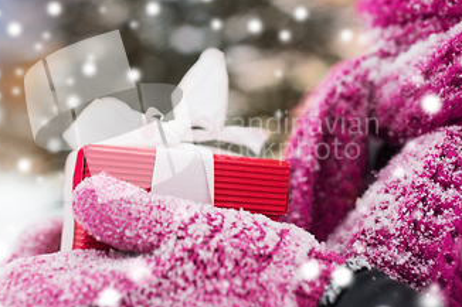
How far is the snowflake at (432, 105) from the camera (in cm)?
41.7
